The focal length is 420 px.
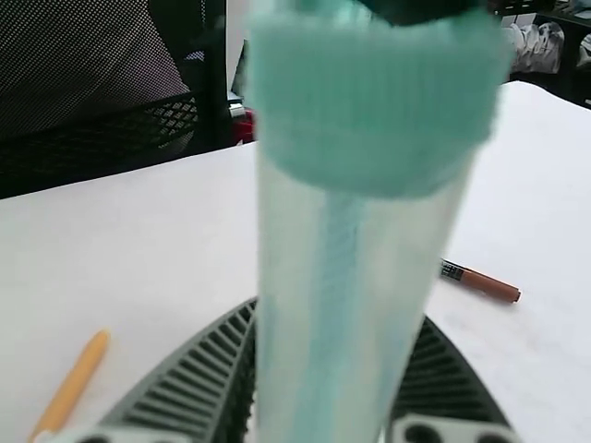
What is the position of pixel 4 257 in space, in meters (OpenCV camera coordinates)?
(-0.241, 0.029, 0.344)

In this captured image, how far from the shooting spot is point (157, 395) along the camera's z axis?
83 millimetres

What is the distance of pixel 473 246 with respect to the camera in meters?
0.362

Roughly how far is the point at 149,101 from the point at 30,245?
414 mm

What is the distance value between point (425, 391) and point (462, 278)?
259 mm

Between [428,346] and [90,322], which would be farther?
[90,322]

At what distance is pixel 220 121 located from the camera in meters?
0.811

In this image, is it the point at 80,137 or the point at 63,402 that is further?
the point at 80,137

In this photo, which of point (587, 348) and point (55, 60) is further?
point (55, 60)

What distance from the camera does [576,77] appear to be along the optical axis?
4.146ft

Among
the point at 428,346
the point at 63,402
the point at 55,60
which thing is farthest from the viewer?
the point at 55,60

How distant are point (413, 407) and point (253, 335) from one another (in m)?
0.045

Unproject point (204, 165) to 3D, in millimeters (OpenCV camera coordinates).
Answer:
(-103, -64, 466)

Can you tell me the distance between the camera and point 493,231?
380 millimetres

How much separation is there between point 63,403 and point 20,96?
520mm

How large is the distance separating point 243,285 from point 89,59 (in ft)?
1.561

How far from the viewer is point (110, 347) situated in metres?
0.274

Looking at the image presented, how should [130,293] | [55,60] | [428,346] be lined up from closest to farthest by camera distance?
[428,346]
[130,293]
[55,60]

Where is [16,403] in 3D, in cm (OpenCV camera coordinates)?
(-16.4, 10.6, 24.3)

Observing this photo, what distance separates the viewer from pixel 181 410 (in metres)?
0.081

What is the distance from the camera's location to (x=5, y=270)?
33.2 centimetres

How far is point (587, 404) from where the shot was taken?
246 millimetres

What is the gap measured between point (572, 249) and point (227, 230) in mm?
302
